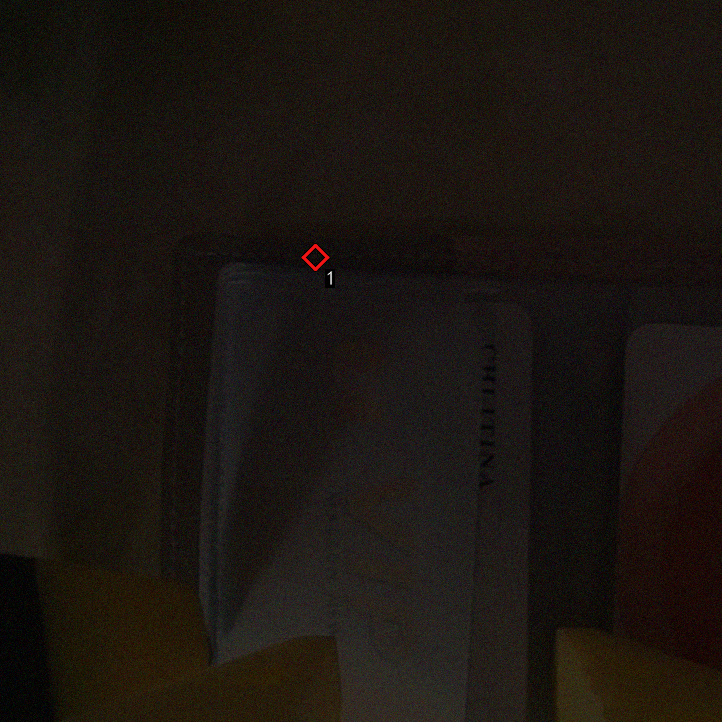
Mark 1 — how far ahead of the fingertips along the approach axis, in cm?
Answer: 5.1 centimeters.
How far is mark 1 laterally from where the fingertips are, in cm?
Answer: Left by 2.2 centimeters.
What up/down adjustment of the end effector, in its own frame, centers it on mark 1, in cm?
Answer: Up by 3.8 centimeters.
